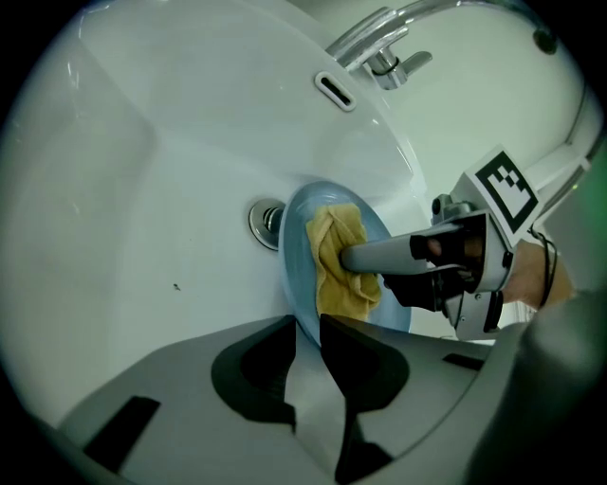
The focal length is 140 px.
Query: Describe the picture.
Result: A gripper presses a yellow cloth against a blue plate in a white sink while another gripper's jaws reach in from the bottom edge.
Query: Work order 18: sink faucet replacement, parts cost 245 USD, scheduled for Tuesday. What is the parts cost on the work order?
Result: The parts cost is 245 USD.
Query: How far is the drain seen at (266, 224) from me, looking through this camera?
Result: 5.2 inches
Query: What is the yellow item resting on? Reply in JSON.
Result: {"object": "yellow cloth", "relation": "on", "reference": "blue plate"}
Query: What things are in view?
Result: In view are a white sink, a metal faucet, a drain, an overflow slot, a blue plate, a yellow cloth, grippers, a black-and-white marker and part of a person's arm.
